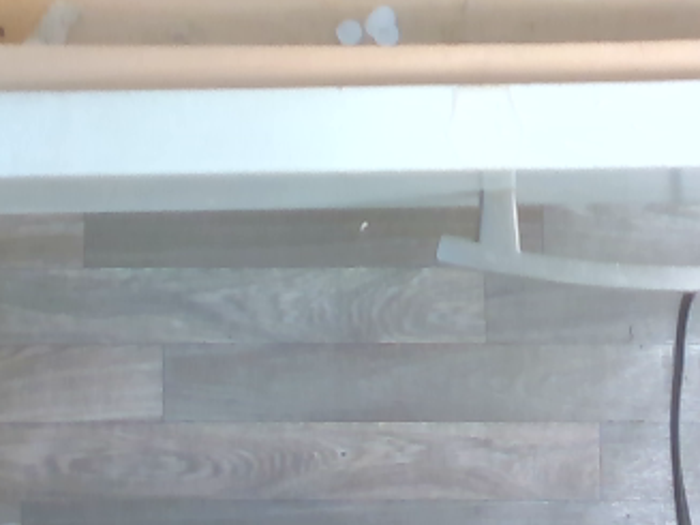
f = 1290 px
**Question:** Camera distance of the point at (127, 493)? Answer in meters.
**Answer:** 1.130 m

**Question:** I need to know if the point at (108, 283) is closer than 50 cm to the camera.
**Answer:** no

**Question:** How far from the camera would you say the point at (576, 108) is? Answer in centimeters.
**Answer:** 31.1 cm

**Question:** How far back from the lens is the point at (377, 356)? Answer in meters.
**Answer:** 1.123 m

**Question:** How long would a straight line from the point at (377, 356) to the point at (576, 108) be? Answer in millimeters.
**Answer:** 822 mm

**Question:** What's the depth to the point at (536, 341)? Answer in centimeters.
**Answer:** 112.0 cm

